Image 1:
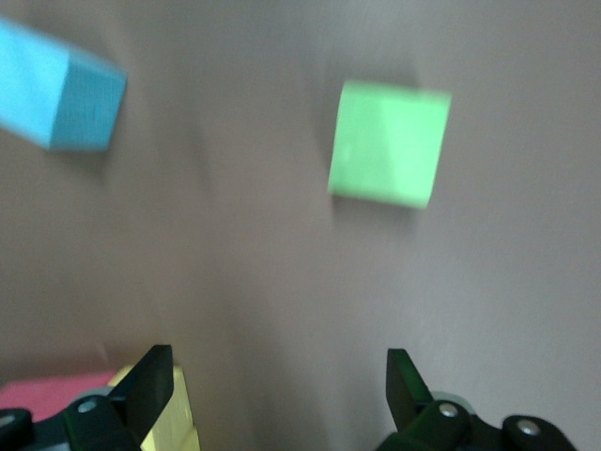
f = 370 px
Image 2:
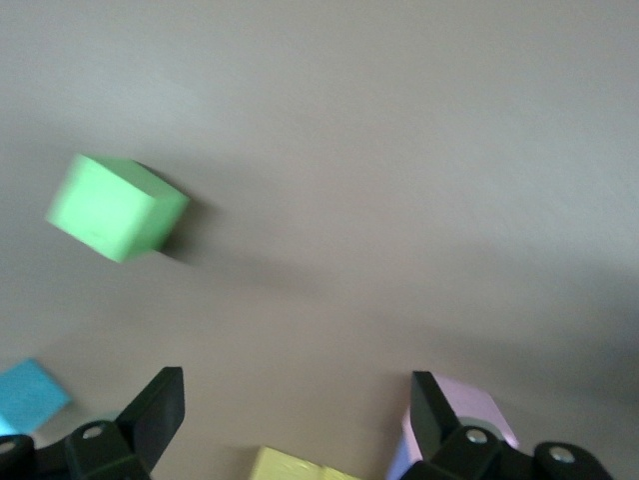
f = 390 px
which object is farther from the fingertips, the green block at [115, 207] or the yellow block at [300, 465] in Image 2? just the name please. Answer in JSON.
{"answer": "yellow block"}

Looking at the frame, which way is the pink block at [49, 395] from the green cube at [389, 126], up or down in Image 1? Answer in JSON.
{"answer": "down"}

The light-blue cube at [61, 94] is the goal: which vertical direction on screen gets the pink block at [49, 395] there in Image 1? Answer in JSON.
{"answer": "up"}

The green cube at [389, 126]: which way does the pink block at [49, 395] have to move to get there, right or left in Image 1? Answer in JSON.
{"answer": "right"}

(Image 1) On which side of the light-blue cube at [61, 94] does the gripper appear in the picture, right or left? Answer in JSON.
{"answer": "right"}

